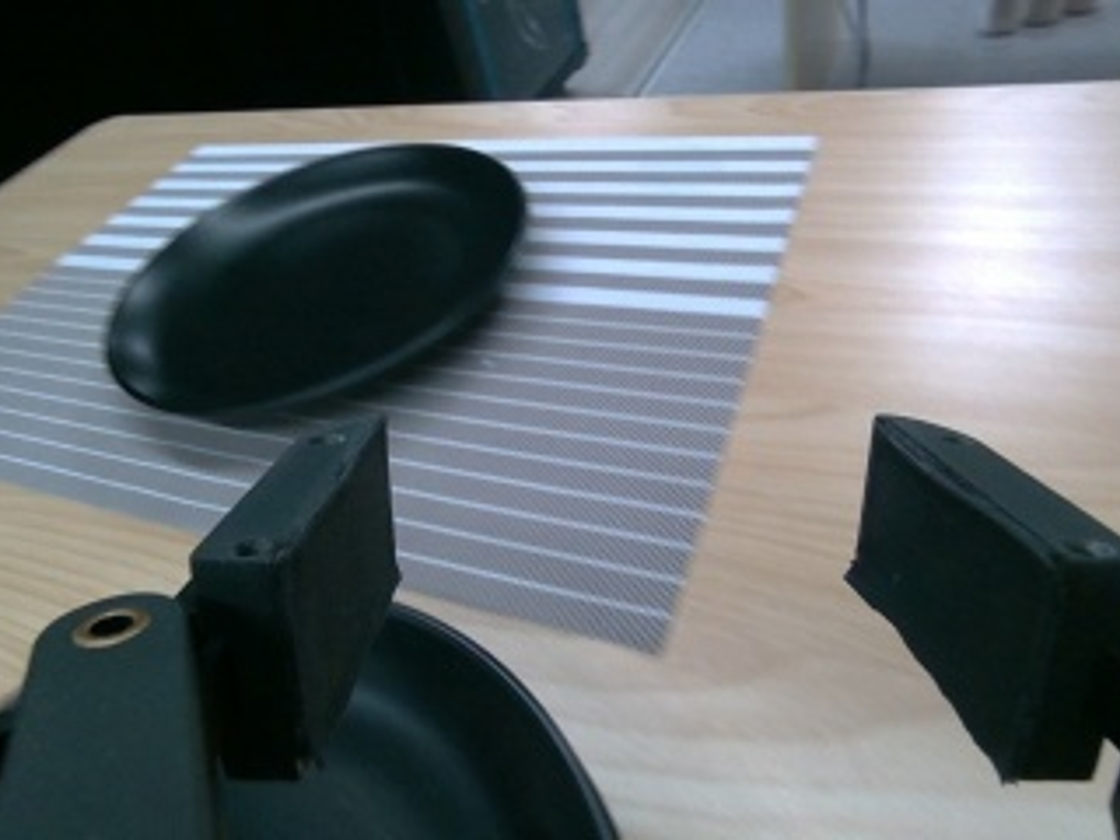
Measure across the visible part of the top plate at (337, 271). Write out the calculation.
Actual size ~ 20.5 cm
Edges: (119, 380), (517, 181)
Size in the image = sqrt((517 - 119)**2 + (380 - 181)**2) = 445 px
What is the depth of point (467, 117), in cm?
50.5
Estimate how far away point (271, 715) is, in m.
0.071
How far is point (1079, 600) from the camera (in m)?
0.067
